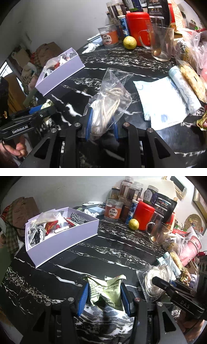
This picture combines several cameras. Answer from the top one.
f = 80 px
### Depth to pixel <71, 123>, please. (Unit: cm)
15.4 cm

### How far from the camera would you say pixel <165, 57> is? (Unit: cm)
17.1 cm

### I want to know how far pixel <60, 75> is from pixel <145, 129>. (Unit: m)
0.304 m

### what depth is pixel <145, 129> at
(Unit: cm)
10.3 cm

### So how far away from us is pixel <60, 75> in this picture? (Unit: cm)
26.9 cm

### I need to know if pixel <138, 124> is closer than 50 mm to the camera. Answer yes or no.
no

